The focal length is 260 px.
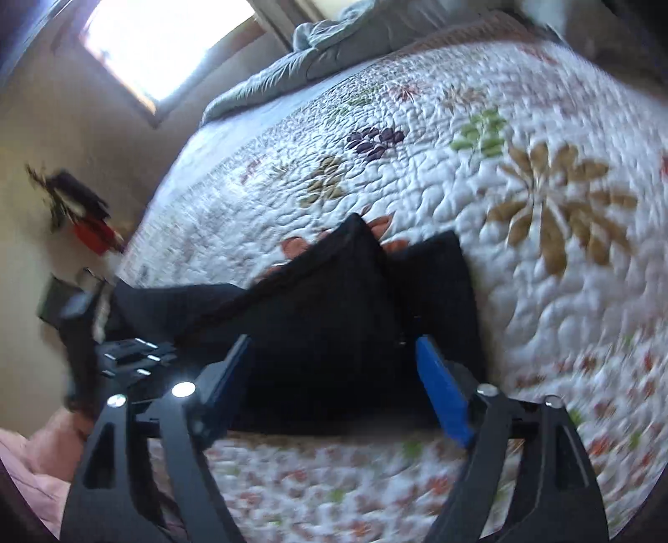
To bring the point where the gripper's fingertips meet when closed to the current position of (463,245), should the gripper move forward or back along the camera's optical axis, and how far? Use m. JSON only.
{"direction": "forward", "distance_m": 0.021}

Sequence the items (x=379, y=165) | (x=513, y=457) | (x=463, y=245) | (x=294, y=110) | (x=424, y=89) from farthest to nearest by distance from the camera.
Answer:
(x=294, y=110)
(x=424, y=89)
(x=379, y=165)
(x=463, y=245)
(x=513, y=457)

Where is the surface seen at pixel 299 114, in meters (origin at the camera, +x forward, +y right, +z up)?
(0.507, -0.084, 0.371)

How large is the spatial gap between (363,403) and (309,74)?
2.967ft

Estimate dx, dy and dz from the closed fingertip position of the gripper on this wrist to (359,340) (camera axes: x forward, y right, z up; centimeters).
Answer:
(1.5, 1.2, -0.1)

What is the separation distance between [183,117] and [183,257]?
2.071 m

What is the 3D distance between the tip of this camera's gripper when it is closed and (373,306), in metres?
0.032

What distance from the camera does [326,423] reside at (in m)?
0.147

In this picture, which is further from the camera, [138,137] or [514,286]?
[138,137]

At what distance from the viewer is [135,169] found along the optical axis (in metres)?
1.879

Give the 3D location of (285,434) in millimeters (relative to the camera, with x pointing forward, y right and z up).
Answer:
(159, -37, -117)

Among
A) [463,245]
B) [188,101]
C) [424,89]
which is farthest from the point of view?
[188,101]

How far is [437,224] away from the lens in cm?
16.7

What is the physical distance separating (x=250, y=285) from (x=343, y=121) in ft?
0.911

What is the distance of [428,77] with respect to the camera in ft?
0.966

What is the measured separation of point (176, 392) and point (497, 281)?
16.5 cm

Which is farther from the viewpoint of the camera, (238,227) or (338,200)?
(238,227)

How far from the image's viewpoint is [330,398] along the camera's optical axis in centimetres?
14.8

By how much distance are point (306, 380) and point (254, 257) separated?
6.22 inches

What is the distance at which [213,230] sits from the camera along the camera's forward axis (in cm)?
37.7

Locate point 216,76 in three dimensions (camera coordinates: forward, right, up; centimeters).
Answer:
(138.0, -92.5, 153.8)

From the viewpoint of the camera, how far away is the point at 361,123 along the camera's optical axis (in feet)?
0.995

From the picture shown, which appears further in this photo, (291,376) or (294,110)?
(294,110)

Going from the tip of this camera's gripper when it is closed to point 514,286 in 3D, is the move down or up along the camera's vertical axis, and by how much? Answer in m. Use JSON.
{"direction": "up", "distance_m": 0.029}

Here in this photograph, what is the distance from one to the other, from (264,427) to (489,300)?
0.181 metres

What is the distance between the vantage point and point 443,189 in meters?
0.179

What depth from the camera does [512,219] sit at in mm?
137
